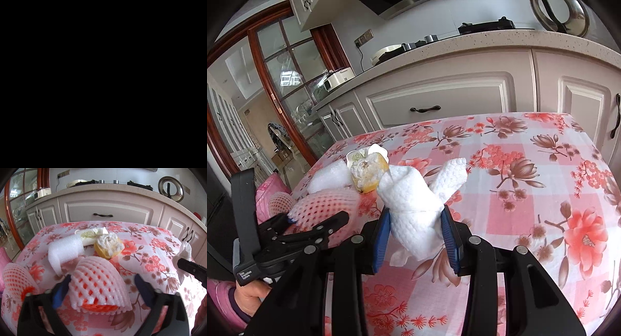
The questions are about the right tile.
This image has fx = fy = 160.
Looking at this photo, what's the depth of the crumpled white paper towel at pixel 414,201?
It's 107 mm away.
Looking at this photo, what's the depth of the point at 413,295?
It's 124 mm away.
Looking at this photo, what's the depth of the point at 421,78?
It's 445 mm away.
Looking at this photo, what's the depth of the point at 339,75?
It's 1050 mm away.
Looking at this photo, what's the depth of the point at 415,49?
It's 349 mm away.
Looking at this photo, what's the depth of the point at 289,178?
It's 2535 mm away.
